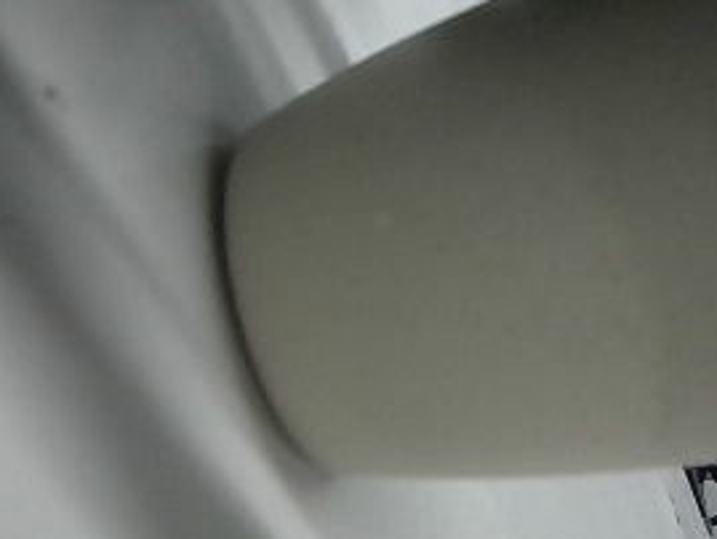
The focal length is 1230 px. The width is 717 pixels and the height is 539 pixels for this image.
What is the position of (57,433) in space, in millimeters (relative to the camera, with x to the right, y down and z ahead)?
(-28, 15, 120)

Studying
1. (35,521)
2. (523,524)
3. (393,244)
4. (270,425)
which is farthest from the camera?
(523,524)

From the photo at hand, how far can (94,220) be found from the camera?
13.8 cm

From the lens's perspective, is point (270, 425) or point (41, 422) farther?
point (270, 425)

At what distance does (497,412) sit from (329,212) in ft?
0.101

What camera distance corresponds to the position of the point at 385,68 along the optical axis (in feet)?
0.497

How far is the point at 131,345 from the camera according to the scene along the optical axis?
0.139 metres

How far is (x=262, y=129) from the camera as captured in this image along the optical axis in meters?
0.167

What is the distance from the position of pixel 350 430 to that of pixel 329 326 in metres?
0.016

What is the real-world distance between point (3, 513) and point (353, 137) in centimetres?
6.0

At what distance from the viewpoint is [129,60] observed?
6.21 inches

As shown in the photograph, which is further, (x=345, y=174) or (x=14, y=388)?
(x=345, y=174)

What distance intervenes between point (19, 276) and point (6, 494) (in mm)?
21

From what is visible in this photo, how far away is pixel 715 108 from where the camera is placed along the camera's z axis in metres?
0.121

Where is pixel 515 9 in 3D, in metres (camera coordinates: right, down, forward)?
(0.018, -0.030, 0.141)

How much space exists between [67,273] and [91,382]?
11 millimetres

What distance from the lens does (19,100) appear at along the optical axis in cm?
13.0

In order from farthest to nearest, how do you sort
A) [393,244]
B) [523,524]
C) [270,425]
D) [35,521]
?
[523,524]
[270,425]
[393,244]
[35,521]

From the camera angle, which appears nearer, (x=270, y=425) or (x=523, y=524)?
(x=270, y=425)

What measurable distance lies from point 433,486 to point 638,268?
11.6 cm

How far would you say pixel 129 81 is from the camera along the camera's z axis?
15.6 cm

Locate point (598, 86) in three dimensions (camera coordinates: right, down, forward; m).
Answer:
(0.025, -0.019, 0.128)

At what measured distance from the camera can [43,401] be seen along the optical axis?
0.120m
